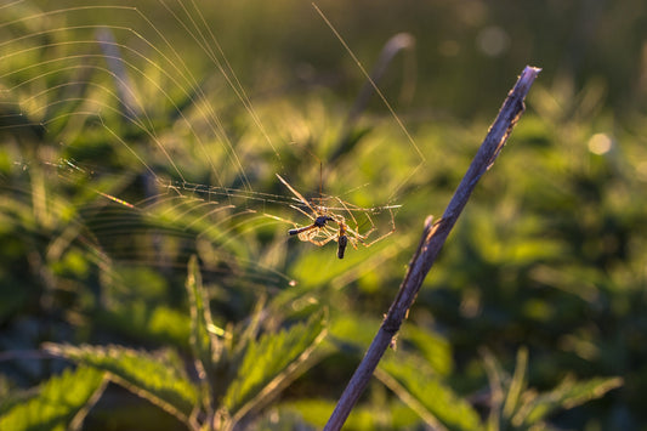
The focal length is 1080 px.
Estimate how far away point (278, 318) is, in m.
0.396
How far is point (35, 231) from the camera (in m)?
0.408
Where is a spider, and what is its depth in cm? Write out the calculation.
Location: (328, 217)
Edges: (266, 214), (392, 232)
Span in the image = √((392 - 266)² + (232 - 214)²) = 127 px
Physical span ≈ 3.8 cm
Depth = focal length · physical span / span in the image = 1080 · 3.8 / 127 = 32.3 cm
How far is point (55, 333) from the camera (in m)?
0.430
